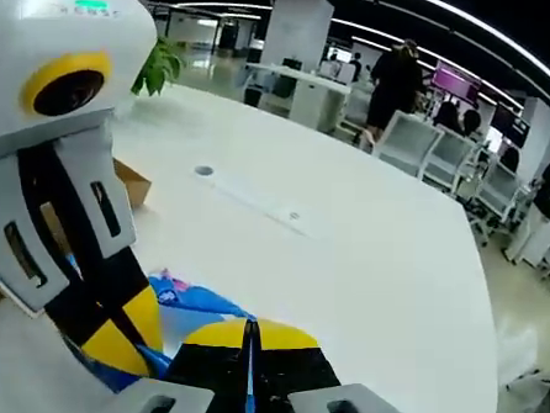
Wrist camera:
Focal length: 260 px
Which of these is closer to the viewer: the spot at (352, 78) or the spot at (439, 72)?
the spot at (439, 72)
what is distance of the spot at (401, 185) to the camera
about 76 cm
Does the spot at (275, 117) appear closer to the camera than the spot at (290, 90) in this picture? Answer yes or no.
yes
